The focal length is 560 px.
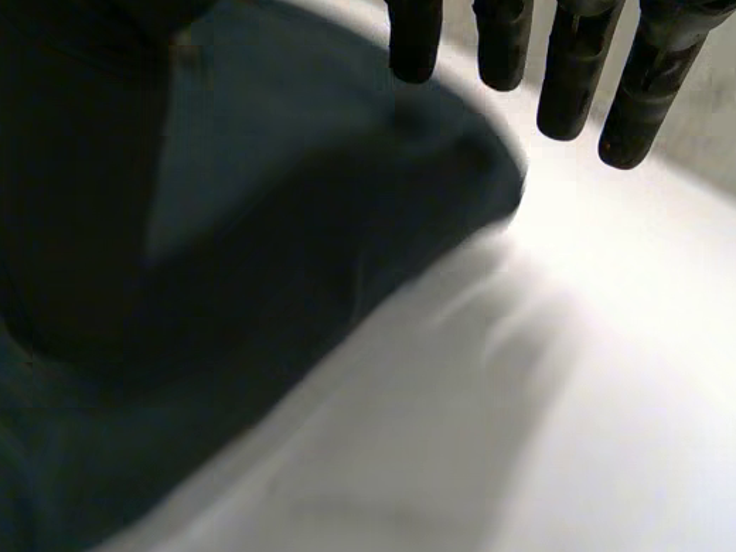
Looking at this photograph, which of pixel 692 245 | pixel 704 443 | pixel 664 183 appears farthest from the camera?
pixel 664 183

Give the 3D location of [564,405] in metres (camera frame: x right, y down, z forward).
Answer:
(0.076, 0.050, 0.212)

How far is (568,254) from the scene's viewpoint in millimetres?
312

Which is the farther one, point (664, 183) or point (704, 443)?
point (664, 183)

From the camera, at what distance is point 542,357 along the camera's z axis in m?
0.231

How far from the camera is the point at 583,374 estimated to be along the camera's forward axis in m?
0.230

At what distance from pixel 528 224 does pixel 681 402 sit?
0.131 metres

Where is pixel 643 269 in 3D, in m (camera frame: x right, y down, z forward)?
(0.169, -0.004, 0.334)

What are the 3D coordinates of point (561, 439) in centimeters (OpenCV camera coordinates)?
(7.0, 5.9, 19.8)

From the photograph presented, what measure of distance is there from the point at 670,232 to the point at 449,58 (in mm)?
321

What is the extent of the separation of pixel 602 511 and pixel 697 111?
0.455 meters

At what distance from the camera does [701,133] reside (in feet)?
1.651

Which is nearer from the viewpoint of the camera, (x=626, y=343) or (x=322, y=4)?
(x=626, y=343)

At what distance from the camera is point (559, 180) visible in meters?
0.410

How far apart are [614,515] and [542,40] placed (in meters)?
0.506

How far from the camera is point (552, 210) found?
1.171ft

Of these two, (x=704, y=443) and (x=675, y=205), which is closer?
(x=704, y=443)

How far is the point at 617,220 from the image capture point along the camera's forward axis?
1.272 feet

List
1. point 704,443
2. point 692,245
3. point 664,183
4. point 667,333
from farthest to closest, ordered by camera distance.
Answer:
point 664,183 → point 692,245 → point 667,333 → point 704,443

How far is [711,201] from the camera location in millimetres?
509

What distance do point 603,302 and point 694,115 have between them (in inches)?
12.89

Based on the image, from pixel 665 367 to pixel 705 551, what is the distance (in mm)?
96

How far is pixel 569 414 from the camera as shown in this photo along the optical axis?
0.209m
